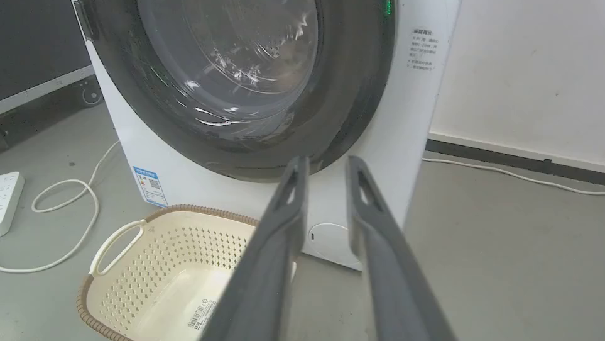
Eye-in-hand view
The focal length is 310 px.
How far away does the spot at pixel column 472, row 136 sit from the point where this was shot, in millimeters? 928 millimeters
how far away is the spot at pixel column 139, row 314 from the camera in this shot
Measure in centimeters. 57.9 centimeters
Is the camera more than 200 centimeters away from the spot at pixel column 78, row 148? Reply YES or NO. NO
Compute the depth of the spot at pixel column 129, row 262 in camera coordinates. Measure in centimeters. 55.5 centimeters
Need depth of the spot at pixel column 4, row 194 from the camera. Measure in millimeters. 829 millimeters
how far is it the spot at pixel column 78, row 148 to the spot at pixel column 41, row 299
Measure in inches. 23.3 inches
